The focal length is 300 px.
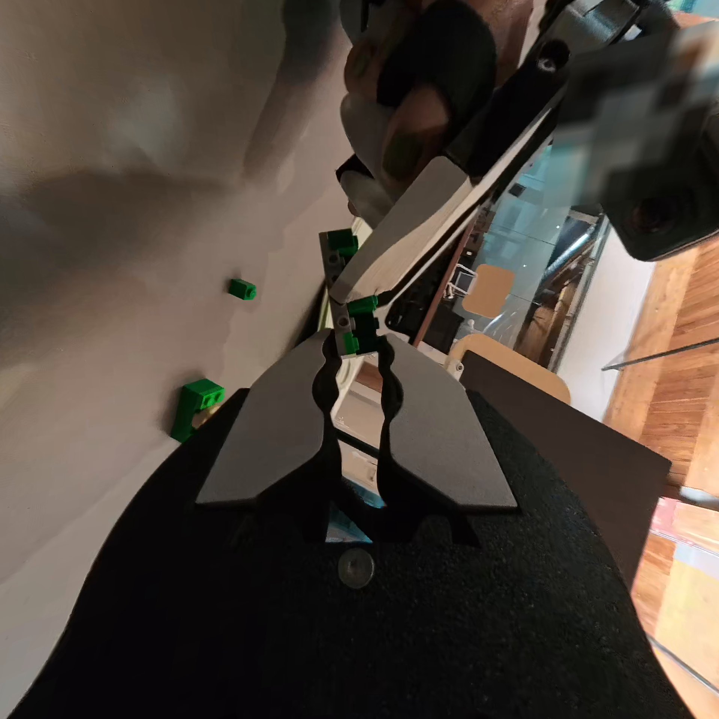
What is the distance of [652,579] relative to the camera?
2.635 metres

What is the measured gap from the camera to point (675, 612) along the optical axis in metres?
2.235

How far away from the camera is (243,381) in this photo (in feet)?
0.690

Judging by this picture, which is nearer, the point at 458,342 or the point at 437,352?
the point at 458,342

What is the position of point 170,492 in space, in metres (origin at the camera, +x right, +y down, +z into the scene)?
(-0.040, 0.028, 0.064)

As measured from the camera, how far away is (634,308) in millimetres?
3661

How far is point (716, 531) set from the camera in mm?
1857

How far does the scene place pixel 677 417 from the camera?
303.1 centimetres

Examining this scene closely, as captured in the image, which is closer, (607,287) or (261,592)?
(261,592)

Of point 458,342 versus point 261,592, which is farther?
point 458,342

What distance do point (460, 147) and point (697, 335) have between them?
4.691 meters

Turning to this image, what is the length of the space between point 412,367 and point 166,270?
0.102 metres

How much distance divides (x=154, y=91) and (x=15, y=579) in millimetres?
179

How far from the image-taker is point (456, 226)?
5.40 inches

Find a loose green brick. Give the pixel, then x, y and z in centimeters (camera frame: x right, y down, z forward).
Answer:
[242,290], at (-6.0, -3.6, 15.4)

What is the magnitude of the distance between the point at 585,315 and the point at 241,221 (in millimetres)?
4627

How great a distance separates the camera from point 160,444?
0.157 metres

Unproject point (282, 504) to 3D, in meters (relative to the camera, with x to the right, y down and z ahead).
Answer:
(-0.016, 0.031, 0.065)
